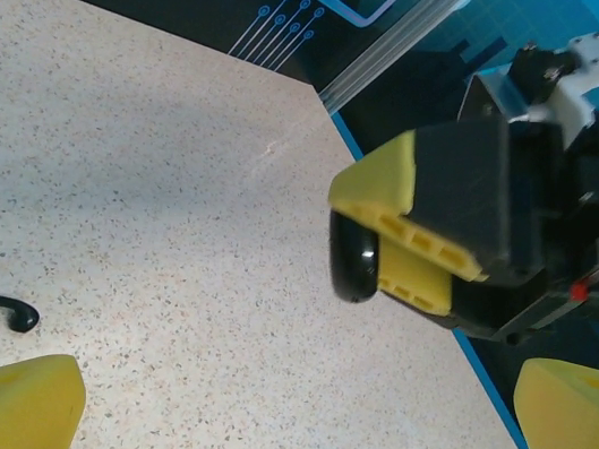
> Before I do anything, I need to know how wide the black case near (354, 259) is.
2 cm
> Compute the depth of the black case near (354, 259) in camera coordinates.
17 cm
